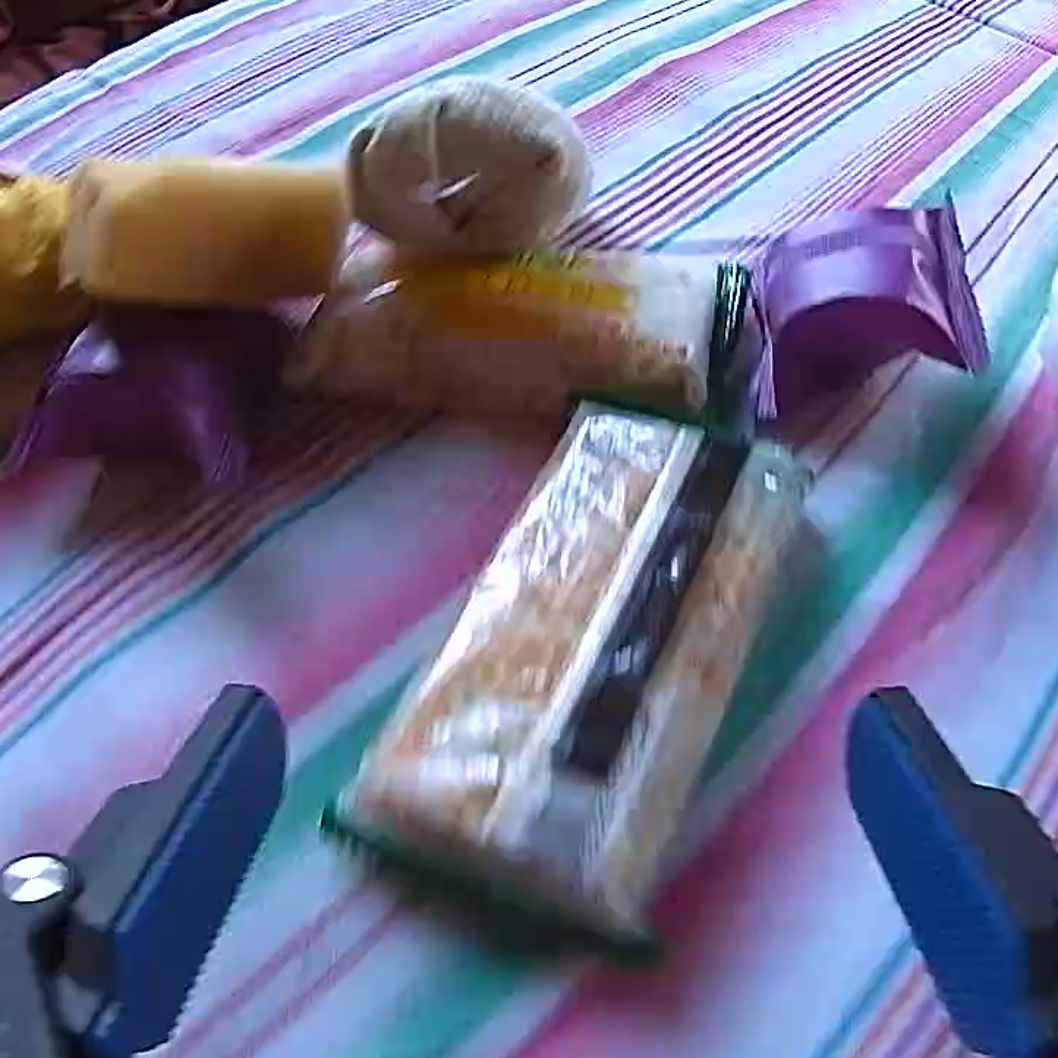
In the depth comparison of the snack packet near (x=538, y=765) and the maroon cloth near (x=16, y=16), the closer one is the snack packet.
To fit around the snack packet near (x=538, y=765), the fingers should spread 4.8 centimeters.
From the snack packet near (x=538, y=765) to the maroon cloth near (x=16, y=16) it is 54.8 centimeters.
